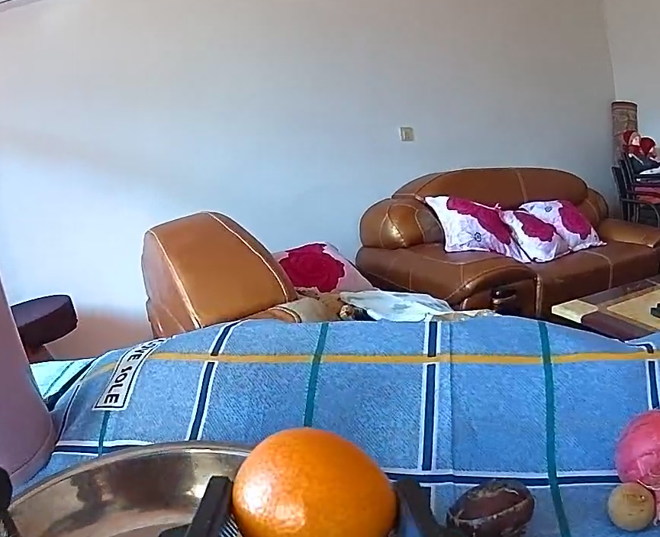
Please tell me the depth of the spot at (106,83) as seen from the camera. In metres, please. A rough figure will do.
Answer: 2.1
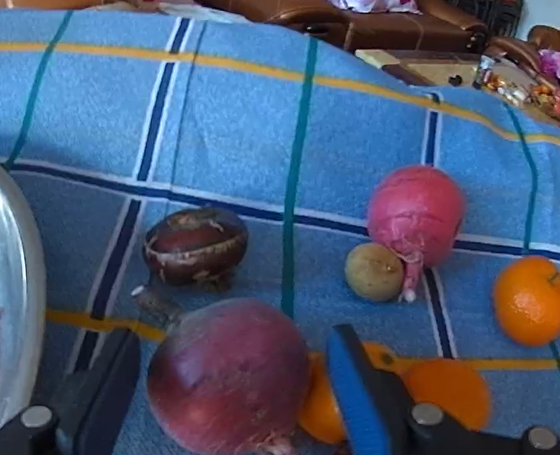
Please tell me the depth of the spot at (4,109) as seen from the camera. In metres, please. A rough figure will do.
Answer: 0.2
